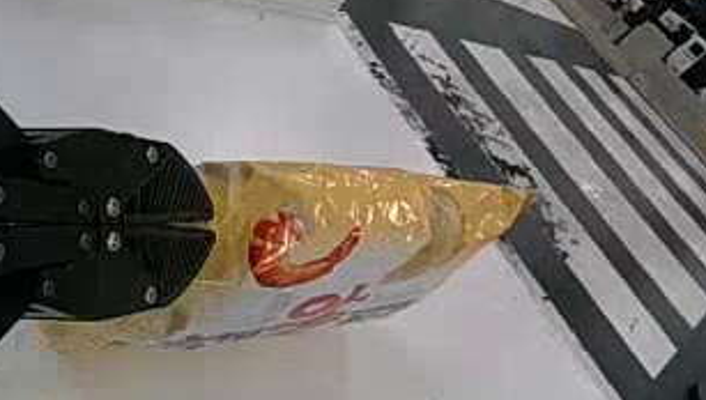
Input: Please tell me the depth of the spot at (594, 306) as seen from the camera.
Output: 7.0 feet
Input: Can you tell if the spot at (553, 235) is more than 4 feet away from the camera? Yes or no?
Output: yes
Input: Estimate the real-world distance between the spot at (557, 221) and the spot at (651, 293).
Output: 2.2 feet
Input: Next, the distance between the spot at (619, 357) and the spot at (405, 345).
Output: 6.5 feet
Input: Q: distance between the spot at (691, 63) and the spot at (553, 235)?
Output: 22.9 feet
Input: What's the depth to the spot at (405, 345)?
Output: 1.4 feet
